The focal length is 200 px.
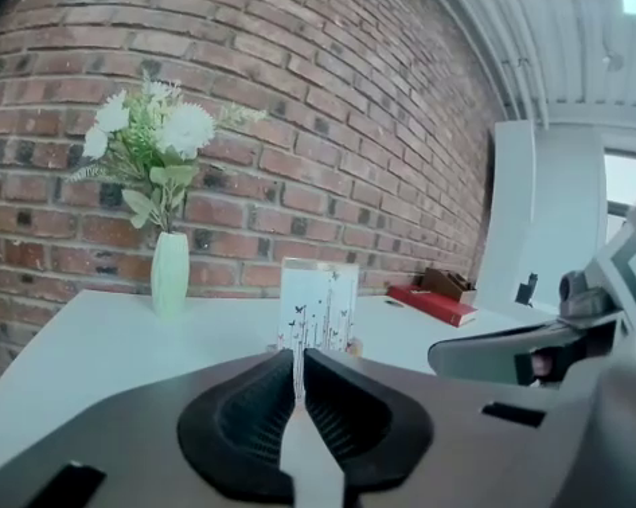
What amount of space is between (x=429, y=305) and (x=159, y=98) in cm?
71.4

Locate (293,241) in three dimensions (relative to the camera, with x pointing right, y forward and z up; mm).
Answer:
(-52, 432, 28)

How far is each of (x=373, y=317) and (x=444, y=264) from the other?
66.6 centimetres

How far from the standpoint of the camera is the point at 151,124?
169 mm

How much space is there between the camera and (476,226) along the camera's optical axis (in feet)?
3.662

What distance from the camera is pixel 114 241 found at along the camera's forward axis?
0.241 metres

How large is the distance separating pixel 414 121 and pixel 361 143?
29.3 cm

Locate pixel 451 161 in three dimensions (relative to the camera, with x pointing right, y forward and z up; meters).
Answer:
(0.587, 0.775, 0.398)

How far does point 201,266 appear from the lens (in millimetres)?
335

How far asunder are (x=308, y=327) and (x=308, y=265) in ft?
0.192

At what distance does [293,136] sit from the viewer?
0.381m

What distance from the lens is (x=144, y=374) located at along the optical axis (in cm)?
14.5

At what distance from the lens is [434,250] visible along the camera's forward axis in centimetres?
81.4

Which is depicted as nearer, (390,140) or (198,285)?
(198,285)

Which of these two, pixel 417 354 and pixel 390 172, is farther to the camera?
pixel 390 172

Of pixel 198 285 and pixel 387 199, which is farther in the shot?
pixel 387 199

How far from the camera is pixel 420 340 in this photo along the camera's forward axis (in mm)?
368

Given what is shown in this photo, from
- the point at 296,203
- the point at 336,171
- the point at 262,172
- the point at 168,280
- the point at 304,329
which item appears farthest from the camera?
the point at 336,171

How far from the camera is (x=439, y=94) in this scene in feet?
2.152

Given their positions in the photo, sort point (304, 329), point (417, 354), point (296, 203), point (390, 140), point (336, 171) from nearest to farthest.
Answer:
point (304, 329) → point (417, 354) → point (296, 203) → point (336, 171) → point (390, 140)

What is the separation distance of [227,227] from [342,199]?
0.897ft

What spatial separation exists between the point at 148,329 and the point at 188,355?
0.249 feet

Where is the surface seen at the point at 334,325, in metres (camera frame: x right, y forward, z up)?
(0.017, 0.201, -0.073)
